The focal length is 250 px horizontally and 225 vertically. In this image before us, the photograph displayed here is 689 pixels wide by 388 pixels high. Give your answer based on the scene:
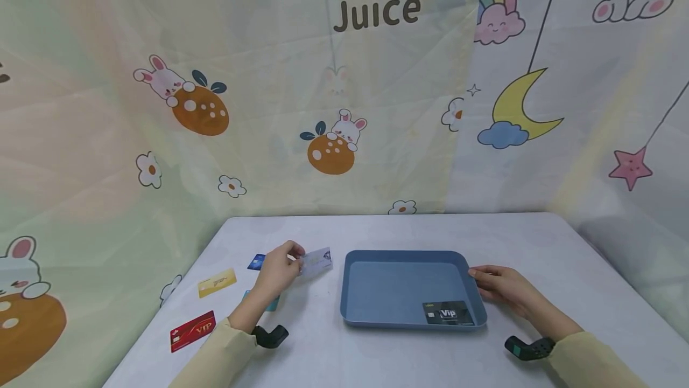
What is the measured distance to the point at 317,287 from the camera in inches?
22.86

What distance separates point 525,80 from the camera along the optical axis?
1.745 feet

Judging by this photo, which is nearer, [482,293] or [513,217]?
[482,293]

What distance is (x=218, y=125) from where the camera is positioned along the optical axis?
2.085 feet

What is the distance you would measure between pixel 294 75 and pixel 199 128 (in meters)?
0.289

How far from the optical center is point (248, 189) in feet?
2.505

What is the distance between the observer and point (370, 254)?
58.3cm

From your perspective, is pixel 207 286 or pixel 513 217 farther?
pixel 513 217

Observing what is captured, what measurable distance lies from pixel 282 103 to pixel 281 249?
383 millimetres

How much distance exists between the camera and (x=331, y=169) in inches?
27.93

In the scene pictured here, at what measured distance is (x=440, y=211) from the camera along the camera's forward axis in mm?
798

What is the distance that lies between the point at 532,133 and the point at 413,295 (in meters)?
0.502

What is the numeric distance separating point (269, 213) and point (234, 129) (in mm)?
313

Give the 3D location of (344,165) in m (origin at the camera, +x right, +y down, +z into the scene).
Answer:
(0.004, -0.088, 0.696)

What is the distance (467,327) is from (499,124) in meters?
0.497

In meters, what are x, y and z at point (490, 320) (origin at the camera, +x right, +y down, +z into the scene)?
(0.277, 0.264, 0.470)

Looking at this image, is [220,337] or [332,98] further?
[332,98]

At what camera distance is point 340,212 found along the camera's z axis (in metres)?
0.802

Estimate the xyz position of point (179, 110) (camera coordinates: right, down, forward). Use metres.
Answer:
(-0.394, -0.223, 0.608)

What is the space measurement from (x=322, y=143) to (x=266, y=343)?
19.82 inches

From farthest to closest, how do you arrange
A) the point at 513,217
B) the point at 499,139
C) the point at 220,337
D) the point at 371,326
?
the point at 513,217
the point at 499,139
the point at 371,326
the point at 220,337

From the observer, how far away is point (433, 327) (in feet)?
1.572

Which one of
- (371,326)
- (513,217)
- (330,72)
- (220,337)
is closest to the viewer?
(220,337)
